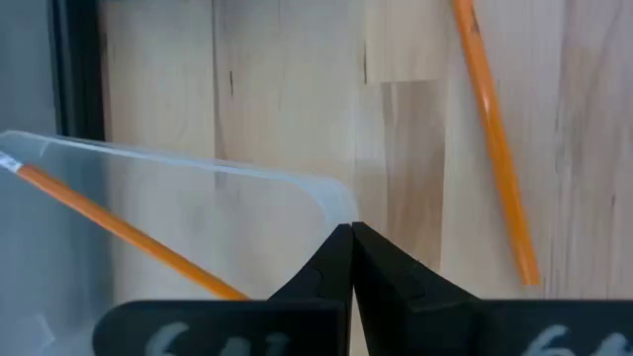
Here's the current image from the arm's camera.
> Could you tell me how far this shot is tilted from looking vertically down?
21°
